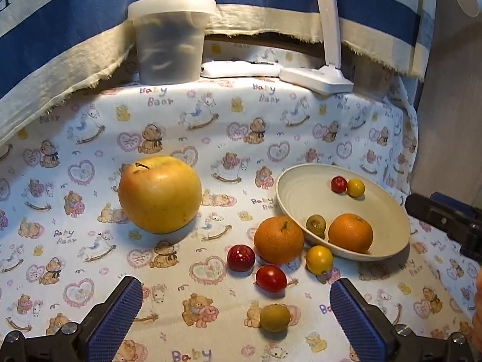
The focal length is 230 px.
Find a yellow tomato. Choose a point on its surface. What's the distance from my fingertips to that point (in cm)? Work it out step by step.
Where the fingertips would meet: pixel (233, 273), depth ~ 13.1 cm
Yellow tomato: pixel (319, 259), depth ~ 20.9 cm
Forward = object depth - fingertip depth = 20.9 - 13.1 = 7.8 cm
Right of the fingertips ~ 8.2 cm
Down from the fingertips ~ 1.0 cm
Straight-line distance = sqrt(forward**2 + right**2 + down**2) = sqrt(7.8**2 + 8.2**2 + 1.0**2) = 11.4 cm
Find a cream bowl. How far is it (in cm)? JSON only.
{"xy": [388, 221], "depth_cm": 28.5}
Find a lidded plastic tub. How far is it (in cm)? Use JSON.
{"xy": [172, 40], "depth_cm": 19.7}
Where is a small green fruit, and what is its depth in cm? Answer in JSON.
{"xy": [316, 224], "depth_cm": 24.9}
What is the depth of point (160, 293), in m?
0.193
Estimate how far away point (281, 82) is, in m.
0.288
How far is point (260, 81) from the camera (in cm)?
26.6
